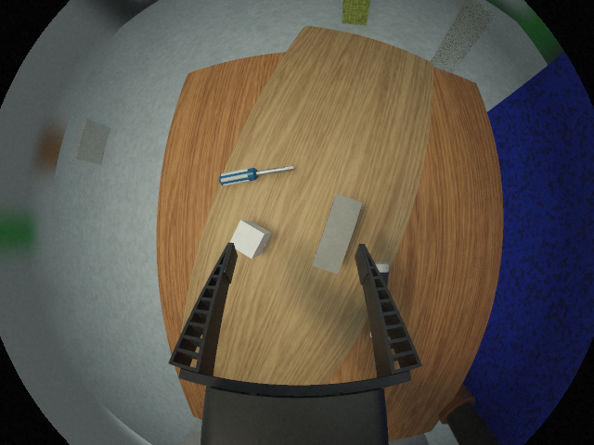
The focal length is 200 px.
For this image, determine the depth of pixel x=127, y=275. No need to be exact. It's about 1.10 m away.
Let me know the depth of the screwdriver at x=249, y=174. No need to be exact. Somewhere near 0.23 m.
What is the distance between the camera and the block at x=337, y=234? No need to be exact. 0.19 m.
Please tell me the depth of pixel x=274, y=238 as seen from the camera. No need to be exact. I'd estimate 0.24 m.
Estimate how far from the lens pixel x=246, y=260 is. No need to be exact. Approximately 0.25 m.
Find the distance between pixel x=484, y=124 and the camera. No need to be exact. The camera is 0.20 m from pixel x=484, y=124.
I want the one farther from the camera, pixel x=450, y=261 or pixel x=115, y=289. The farther one is pixel x=115, y=289.
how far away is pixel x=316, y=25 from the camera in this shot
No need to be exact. About 0.95 m from the camera.
